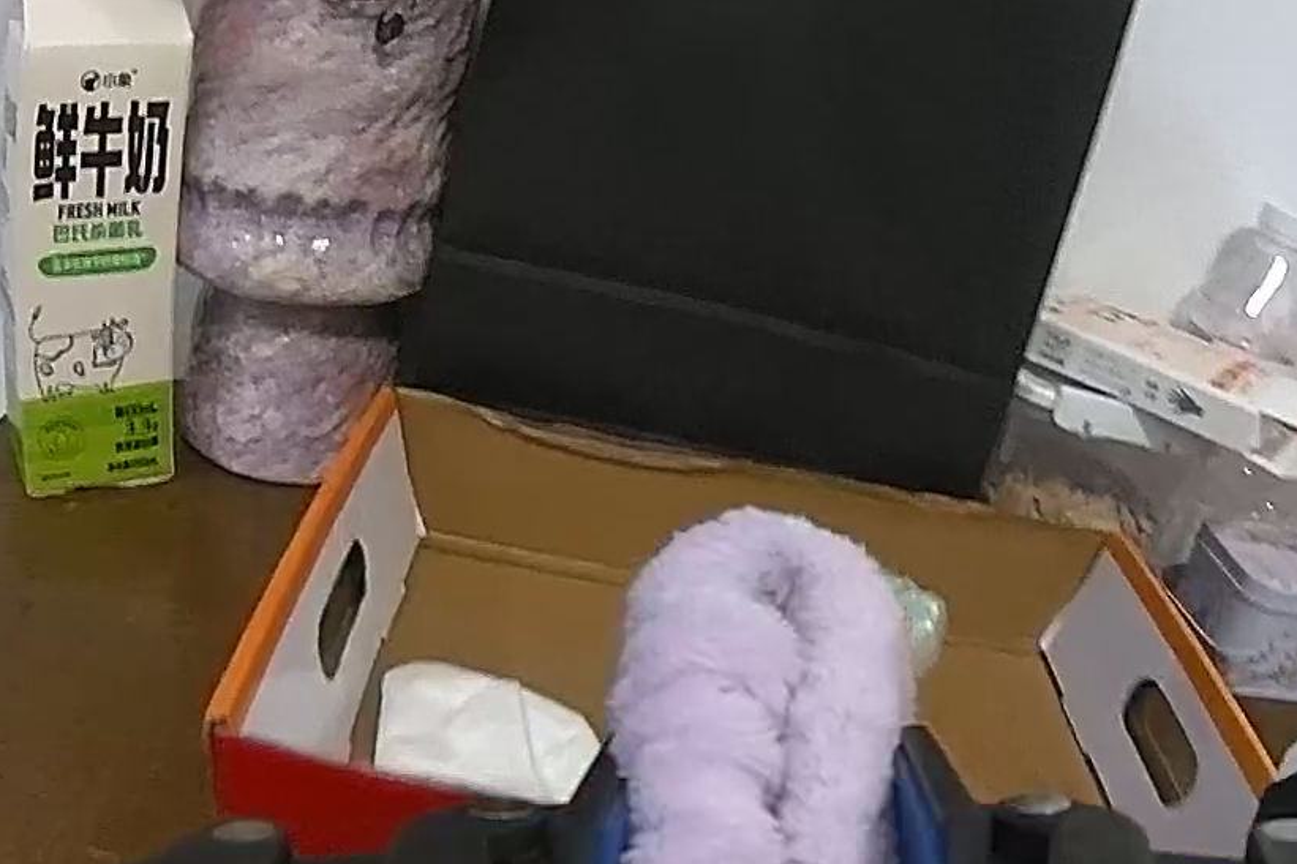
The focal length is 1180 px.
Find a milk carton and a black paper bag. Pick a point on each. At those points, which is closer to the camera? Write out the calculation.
Milk carton: at (100, 45), depth ≈ 38.0 cm
Black paper bag: at (776, 116), depth ≈ 45.6 cm
Compare the depths: 38.0 < 45.6
Closer: milk carton
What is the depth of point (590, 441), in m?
0.481
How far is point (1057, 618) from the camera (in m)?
0.534
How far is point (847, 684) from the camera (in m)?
0.142
